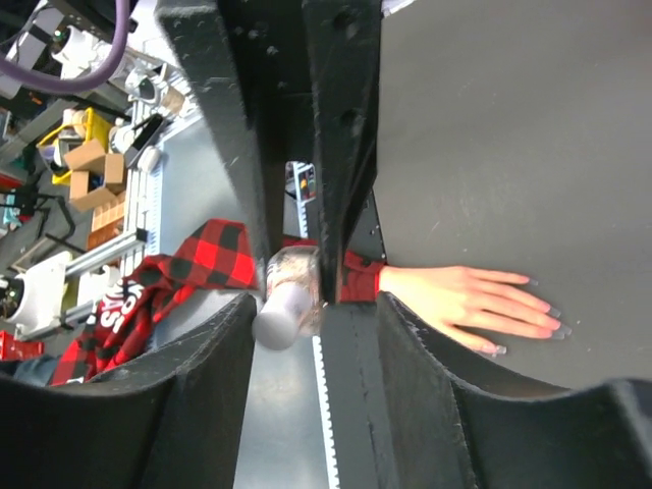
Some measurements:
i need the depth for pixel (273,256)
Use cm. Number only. 17.1
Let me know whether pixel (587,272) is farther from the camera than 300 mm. Yes
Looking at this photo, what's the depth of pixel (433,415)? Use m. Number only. 0.074
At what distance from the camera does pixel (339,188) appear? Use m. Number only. 0.155
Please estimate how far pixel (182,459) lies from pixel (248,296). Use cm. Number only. 7.0
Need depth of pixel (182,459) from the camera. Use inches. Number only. 2.7
